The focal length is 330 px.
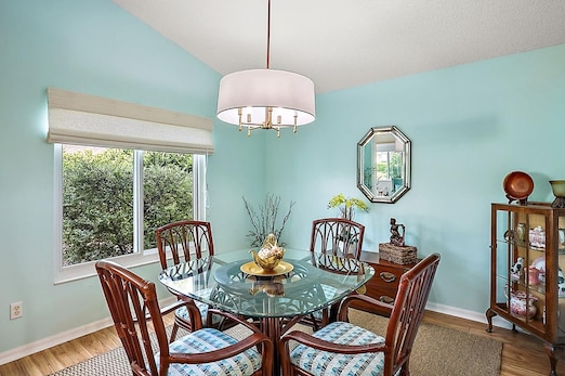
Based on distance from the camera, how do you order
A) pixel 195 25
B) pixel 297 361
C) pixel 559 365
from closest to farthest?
pixel 297 361
pixel 559 365
pixel 195 25

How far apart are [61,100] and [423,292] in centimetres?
282

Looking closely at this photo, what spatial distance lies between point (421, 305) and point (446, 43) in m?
2.28

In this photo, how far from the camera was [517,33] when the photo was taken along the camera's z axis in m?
2.49

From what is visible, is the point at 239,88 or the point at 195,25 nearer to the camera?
the point at 239,88

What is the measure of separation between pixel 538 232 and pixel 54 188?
3.65m

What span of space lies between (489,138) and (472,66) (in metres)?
0.67

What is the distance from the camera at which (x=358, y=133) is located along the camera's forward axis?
368 centimetres

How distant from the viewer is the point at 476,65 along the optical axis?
9.62 ft

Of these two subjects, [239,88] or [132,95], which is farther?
[132,95]

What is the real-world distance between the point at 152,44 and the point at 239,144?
1.46m

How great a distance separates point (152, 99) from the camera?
10.4 ft

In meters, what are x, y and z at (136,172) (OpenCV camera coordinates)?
(-1.41, -0.15, 3.17)

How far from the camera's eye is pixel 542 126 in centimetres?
266

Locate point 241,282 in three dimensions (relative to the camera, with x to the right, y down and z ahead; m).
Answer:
(-0.24, 0.55, 1.90)

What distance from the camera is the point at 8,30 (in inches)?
91.1

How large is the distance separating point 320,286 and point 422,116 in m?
2.23

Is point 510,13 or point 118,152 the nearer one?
point 510,13

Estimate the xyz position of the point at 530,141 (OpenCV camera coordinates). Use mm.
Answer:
(2059, -385, 2706)

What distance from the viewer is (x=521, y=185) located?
8.09ft

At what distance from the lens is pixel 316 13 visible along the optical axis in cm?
260

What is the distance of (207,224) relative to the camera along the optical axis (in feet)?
9.06

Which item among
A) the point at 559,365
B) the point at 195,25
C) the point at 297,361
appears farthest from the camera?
the point at 195,25
